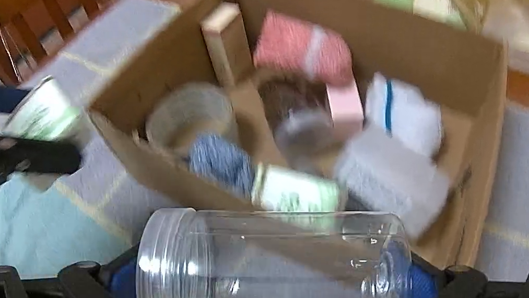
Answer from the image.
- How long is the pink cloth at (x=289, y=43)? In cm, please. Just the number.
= 8.5
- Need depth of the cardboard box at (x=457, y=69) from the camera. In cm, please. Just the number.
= 32.8
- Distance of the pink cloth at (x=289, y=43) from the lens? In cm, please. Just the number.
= 33.3
